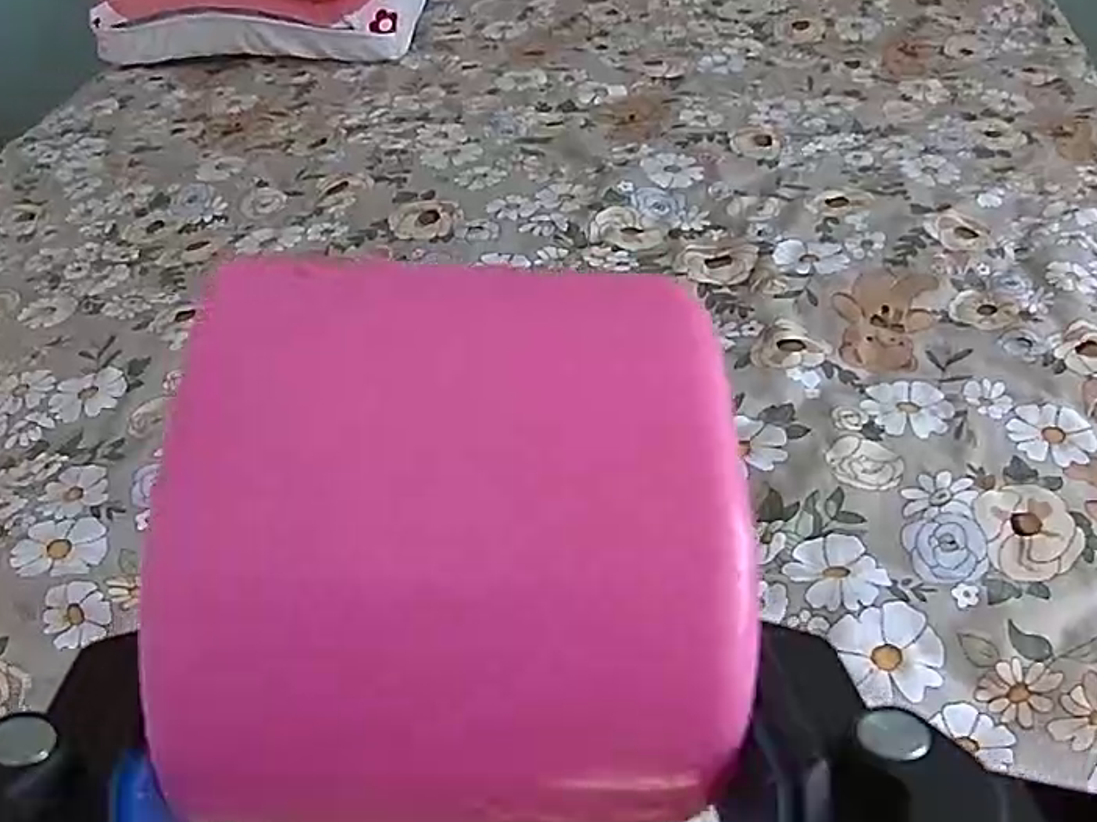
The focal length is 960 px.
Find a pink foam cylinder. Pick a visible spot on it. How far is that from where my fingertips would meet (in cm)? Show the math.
Where the fingertips would meet: at (458, 587), depth ≈ 12.9 cm
Pink foam cylinder: at (449, 550), depth ≈ 8.1 cm
Forward = object depth - fingertip depth = 8.1 - 12.9 = -4.8 cm
Right of the fingertips ≈ -0.1 cm
Down from the fingertips ≈ -1.7 cm
Straight-line distance = √(forward² + right² + down²) = √((-4.8)² + (-0.1)² + (-1.7)²) = 5.1 cm
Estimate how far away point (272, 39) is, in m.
1.629
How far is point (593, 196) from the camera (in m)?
1.101
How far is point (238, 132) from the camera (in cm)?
144.7
